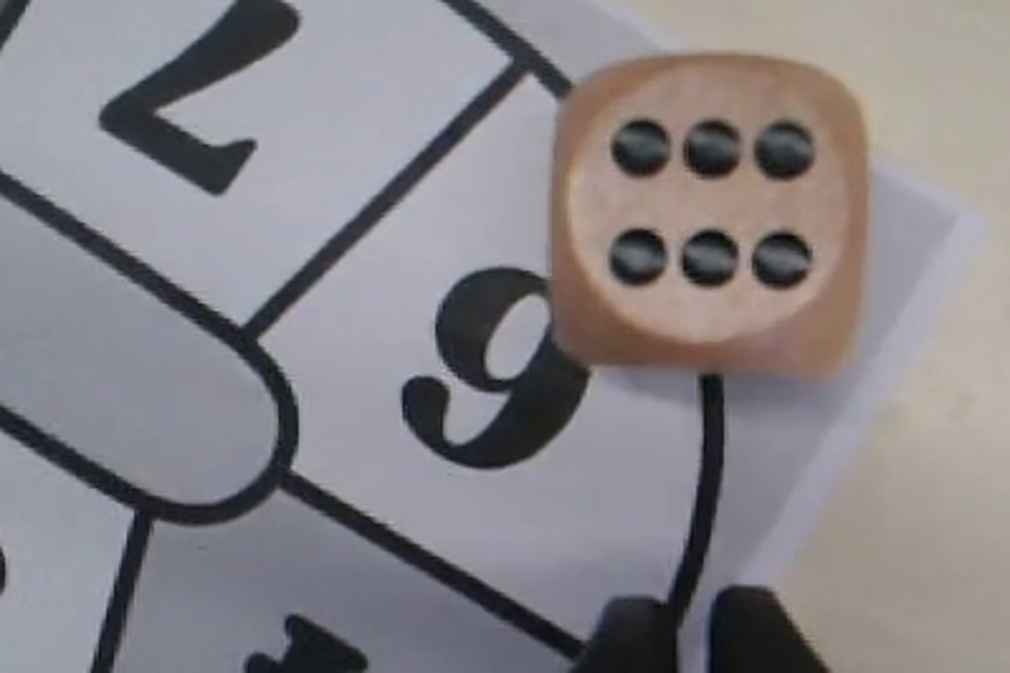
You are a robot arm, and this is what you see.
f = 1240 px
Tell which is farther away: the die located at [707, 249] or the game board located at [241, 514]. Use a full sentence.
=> As for the die located at [707, 249] and the game board located at [241, 514], the farther away is the game board.
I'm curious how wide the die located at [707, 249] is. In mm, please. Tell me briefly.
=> The width of the die located at [707, 249] is 29 mm.
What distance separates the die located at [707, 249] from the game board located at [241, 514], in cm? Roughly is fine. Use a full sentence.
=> The distance separating the die located at [707, 249] and the game board located at [241, 514] is roughly 7 cm.
